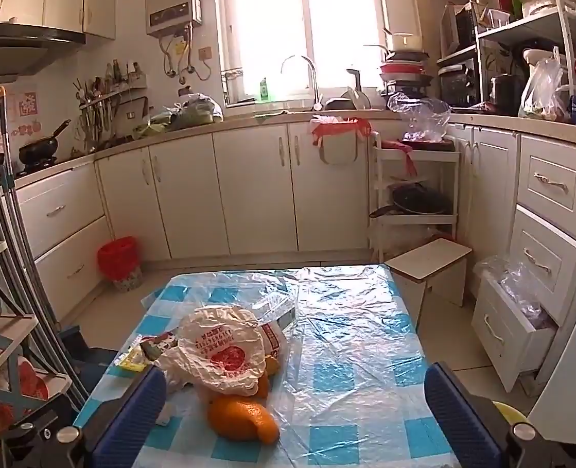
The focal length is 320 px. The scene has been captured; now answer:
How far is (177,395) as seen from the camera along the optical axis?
0.378 m

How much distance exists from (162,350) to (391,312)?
1.234ft

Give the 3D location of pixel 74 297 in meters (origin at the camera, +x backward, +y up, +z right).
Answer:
(-1.326, -0.280, -1.092)

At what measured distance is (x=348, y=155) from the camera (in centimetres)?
135.4

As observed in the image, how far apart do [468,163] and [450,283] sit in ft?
1.662

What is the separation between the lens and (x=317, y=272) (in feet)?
2.234

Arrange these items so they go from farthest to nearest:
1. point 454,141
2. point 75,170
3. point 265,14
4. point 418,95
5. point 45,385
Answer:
point 265,14, point 418,95, point 75,170, point 454,141, point 45,385

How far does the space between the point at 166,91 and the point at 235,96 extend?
0.475m

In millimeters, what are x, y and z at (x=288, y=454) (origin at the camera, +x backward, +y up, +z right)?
(-280, -234, -1)

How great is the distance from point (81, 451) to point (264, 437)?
11.11 inches

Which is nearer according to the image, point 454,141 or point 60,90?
point 454,141

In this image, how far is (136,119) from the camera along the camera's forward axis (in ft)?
6.019

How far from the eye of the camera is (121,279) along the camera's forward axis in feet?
5.059

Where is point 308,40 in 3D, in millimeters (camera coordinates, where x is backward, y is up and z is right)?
(-1776, 1263, 119)

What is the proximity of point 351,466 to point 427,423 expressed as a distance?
10.4cm

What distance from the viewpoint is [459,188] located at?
1.208m

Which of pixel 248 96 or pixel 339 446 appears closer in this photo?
pixel 339 446

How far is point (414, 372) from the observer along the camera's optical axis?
14.75 inches

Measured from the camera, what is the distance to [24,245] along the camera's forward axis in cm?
71.9

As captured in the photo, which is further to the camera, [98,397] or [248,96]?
[248,96]

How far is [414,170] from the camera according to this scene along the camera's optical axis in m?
1.153

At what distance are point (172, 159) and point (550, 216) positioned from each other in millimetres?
1602

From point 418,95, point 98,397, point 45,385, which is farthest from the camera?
point 418,95
